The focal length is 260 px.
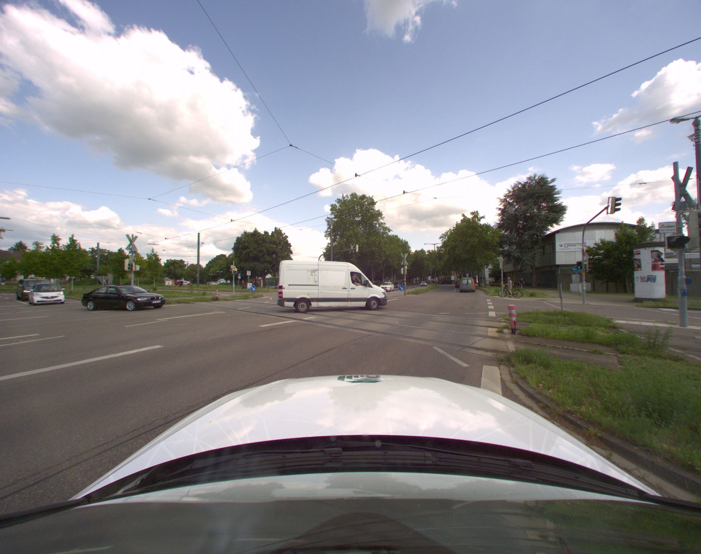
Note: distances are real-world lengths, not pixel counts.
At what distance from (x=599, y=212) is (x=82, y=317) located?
2671 cm

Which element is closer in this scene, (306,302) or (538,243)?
(306,302)

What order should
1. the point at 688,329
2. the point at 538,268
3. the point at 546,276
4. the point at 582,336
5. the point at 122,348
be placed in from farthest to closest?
the point at 538,268, the point at 546,276, the point at 688,329, the point at 582,336, the point at 122,348

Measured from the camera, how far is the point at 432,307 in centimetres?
1439

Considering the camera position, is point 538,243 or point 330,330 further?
point 538,243

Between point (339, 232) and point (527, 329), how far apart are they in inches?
1748

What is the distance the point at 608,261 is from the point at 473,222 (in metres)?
19.2

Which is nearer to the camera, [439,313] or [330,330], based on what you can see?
[330,330]

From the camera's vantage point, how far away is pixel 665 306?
14.5m

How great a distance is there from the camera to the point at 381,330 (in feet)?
26.3

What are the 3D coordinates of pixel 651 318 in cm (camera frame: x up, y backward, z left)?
(-160, -994, -1122)

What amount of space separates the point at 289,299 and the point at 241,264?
4324cm

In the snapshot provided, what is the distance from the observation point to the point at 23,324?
9897 mm

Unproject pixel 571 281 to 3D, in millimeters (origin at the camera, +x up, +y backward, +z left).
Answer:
(-858, -36350, -29950)

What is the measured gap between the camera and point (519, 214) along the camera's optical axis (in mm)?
40695

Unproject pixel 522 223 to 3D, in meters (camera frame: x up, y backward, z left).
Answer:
(8.26, -42.34, -26.92)

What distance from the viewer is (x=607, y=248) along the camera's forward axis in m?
27.6

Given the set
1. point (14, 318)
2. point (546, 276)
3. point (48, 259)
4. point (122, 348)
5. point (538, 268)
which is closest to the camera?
point (122, 348)

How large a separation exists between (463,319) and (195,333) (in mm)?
9302

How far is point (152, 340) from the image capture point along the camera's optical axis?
6687 millimetres

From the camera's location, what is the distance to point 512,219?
41689 mm

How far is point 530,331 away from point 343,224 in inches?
1687

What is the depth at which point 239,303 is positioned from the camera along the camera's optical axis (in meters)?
18.8
